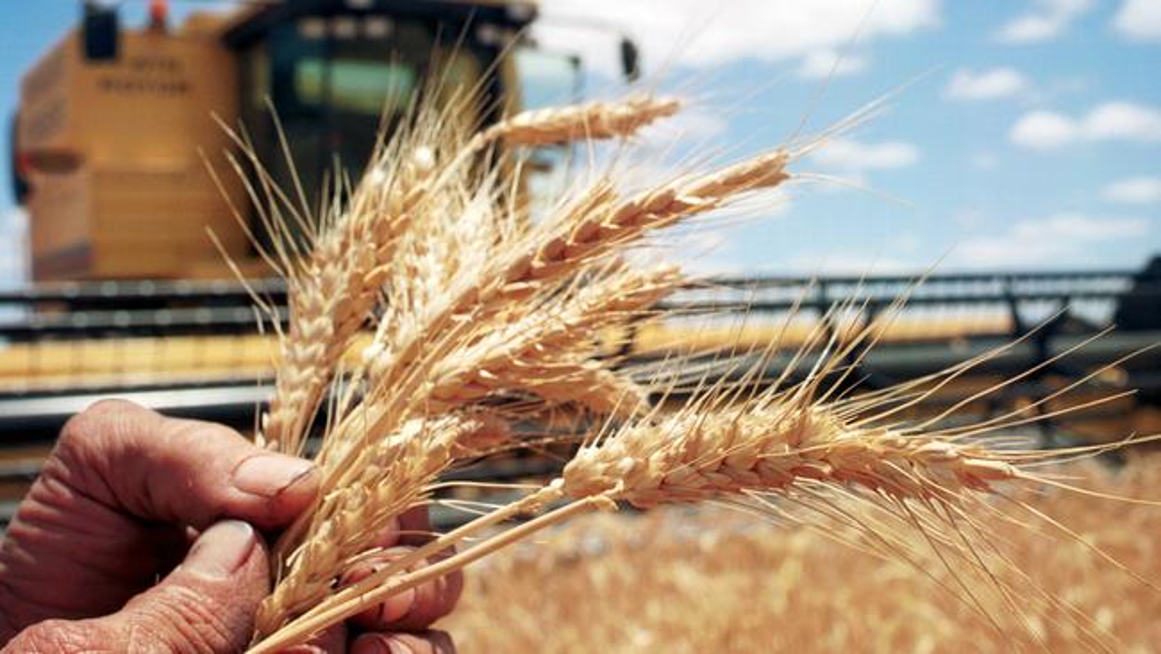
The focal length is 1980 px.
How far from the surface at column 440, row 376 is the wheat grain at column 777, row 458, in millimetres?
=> Best guess: 81 millimetres.
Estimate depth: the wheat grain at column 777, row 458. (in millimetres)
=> 402 millimetres or so.
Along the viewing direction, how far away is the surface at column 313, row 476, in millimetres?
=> Around 444 millimetres.
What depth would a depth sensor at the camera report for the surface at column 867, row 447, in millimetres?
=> 398 millimetres, roughly.
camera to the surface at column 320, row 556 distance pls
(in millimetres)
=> Approximately 420 millimetres.
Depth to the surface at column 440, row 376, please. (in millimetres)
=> It's roughly 438 millimetres from the lens.
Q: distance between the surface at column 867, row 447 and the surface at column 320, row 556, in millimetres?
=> Looks like 117 millimetres.
